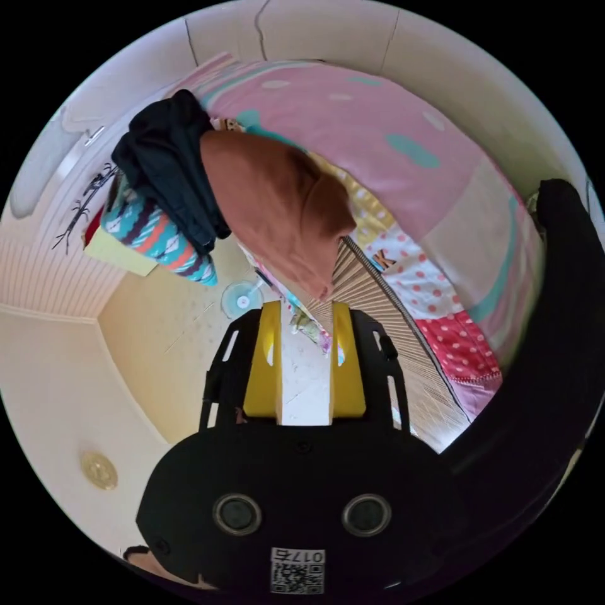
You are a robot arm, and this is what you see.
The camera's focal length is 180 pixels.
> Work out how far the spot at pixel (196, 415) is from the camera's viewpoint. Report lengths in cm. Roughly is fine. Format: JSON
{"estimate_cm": 151}
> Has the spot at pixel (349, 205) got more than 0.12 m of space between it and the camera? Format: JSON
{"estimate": true}
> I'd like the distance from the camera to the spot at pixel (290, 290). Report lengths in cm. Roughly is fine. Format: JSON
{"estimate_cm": 93}
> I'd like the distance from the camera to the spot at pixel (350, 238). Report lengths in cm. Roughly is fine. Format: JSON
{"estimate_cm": 21}
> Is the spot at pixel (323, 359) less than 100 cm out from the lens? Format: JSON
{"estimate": false}
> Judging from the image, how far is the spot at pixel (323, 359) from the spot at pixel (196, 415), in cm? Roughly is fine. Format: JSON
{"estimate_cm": 151}
